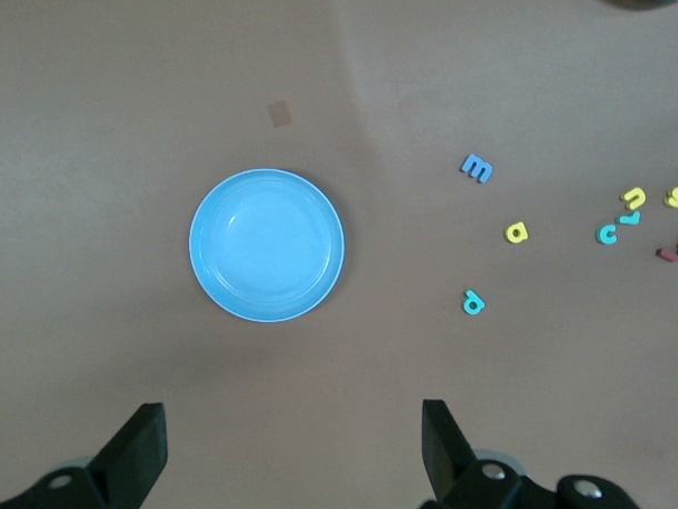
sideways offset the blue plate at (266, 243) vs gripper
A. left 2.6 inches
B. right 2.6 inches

A.

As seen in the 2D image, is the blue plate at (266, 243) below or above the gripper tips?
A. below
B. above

B.

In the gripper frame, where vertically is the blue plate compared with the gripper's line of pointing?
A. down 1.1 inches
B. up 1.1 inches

B.

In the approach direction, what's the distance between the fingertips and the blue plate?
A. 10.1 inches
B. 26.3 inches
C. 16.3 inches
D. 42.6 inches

C.

